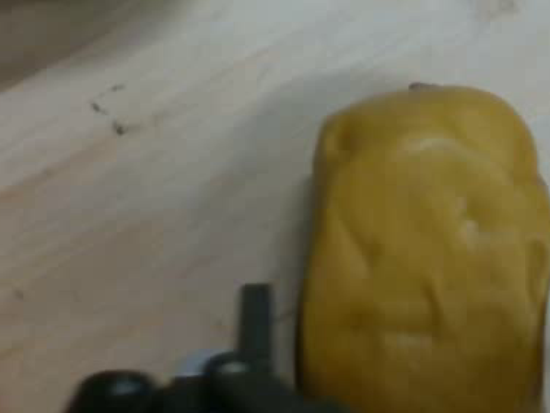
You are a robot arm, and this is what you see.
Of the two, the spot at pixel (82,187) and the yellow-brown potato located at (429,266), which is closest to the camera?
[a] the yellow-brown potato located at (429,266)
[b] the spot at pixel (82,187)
a
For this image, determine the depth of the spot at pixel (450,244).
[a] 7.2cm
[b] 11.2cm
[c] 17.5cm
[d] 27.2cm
c
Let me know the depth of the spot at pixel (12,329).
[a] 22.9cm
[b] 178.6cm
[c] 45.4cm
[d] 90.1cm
a
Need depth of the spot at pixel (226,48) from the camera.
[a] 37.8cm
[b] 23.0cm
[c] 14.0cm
b
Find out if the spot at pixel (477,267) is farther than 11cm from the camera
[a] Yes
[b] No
a
